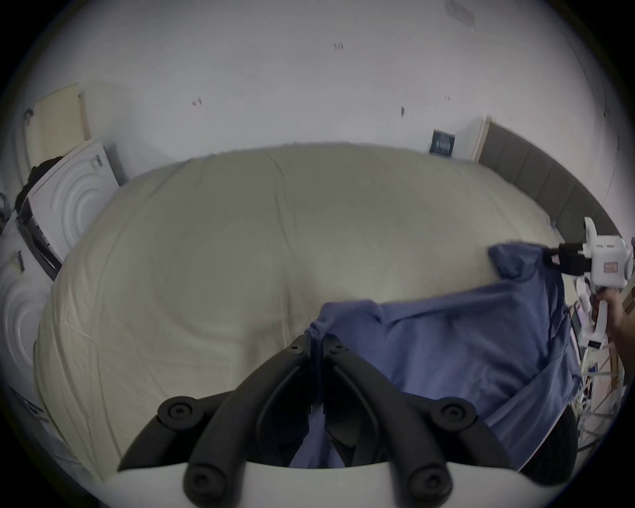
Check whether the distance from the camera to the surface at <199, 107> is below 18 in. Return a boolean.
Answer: False
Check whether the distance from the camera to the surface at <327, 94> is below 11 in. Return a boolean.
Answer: False
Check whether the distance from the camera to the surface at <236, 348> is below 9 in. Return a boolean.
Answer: True
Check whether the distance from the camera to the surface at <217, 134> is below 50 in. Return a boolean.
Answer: True
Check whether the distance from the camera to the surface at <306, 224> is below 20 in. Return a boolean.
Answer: True
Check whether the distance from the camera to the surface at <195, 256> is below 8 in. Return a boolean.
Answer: False
